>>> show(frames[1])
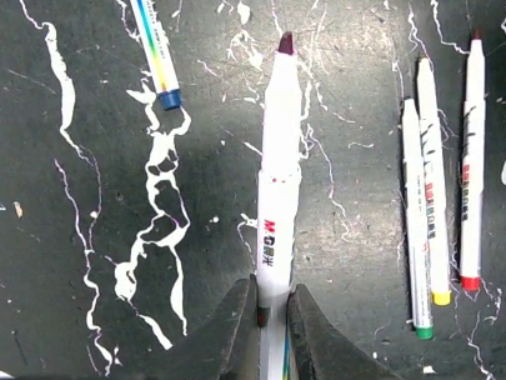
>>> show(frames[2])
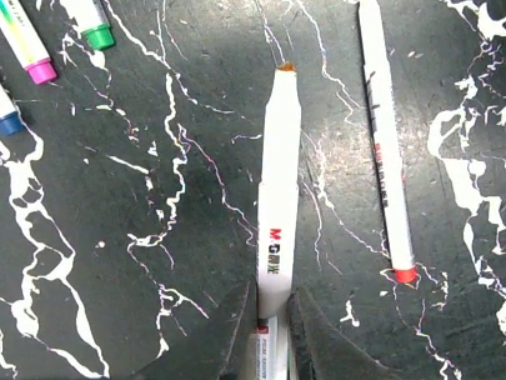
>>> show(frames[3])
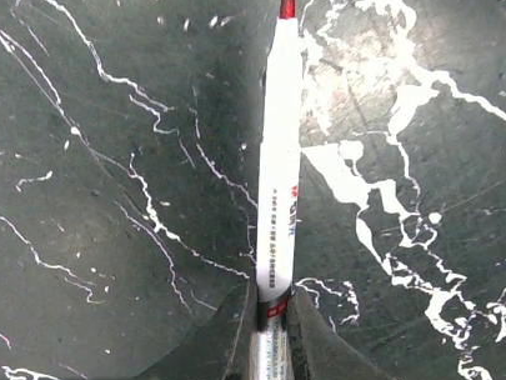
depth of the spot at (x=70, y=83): 15.1 centimeters
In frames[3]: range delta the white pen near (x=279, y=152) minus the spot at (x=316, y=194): -5.1 centimeters
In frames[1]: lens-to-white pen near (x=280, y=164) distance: 12.7 centimeters
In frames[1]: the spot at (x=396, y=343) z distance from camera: 26.8 centimeters
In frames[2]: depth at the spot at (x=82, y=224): 22.5 centimeters
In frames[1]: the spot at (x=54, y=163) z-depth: 24.7 centimeters
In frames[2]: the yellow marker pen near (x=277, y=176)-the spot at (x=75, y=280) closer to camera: the yellow marker pen near (x=277, y=176)
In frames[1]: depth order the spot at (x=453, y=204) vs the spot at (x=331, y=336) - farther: the spot at (x=453, y=204)
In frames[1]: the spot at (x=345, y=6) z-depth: 24.1 centimeters
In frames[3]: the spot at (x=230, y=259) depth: 17.8 centimeters
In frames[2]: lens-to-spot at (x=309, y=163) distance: 21.6 centimeters
